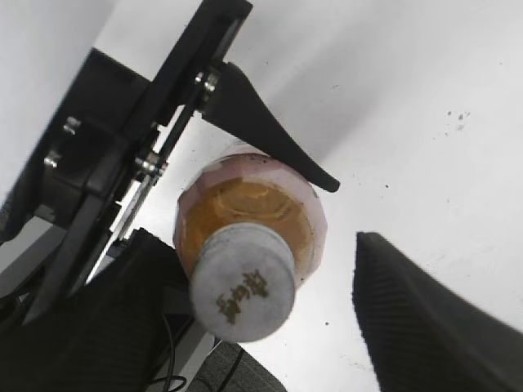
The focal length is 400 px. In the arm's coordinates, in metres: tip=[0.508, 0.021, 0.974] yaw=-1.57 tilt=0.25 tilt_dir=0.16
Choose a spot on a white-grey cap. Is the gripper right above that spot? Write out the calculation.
White-grey cap: pixel (242, 282)
Going straight down, the gripper lands at: (259, 265)
Gap right in the image ≈ -0.004 m
Gap up in the image ≈ 0.001 m
Image right, in the arm's axes = (cos(yaw), sin(yaw)) = (cos(-1.57), sin(-1.57)) = (0.001, -1.000)
Image up, in the arm's axes = (-sin(yaw), cos(yaw)) = (1.000, 0.001)
Move = gap right × image right + gap up × image up = -0.004 × (0.001, -1.000) + 0.001 × (1.000, 0.001) = (0.001, 0.004) m
Goal = tip + move = (0.508, 0.021) + (0.001, 0.004) = (0.509, 0.025) m
Length of the move = √(0.001² + 0.004²) = 0.004 m
Lined up (within 0.02 m)? 0.004 < 0.02, so yes
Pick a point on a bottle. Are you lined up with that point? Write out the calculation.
Bottle: pixel (251, 226)
Going straight down, the gripper lands at: (259, 265)
Gap right in the image ≈ -0.002 m
Gap up in the image ≈ 0.011 m
Image right, in the arm's axes = (cos(yaw), sin(yaw)) = (cos(-1.57), sin(-1.57)) = (0.001, -1.000)
Image up, in the arm's axes = (-sin(yaw), cos(yaw)) = (1.000, 0.001)
Move = gap right × image right + gap up × image up = -0.002 × (0.001, -1.000) + 0.011 × (1.000, 0.001) = (0.011, 0.002) m
Goal = tip + move = (0.508, 0.021) + (0.011, 0.002) = (0.519, 0.023) m
Length of the move = √(0.011² + 0.002²) = 0.011 m
Lined up (within 0.02 m)? 0.011 < 0.02, so yes
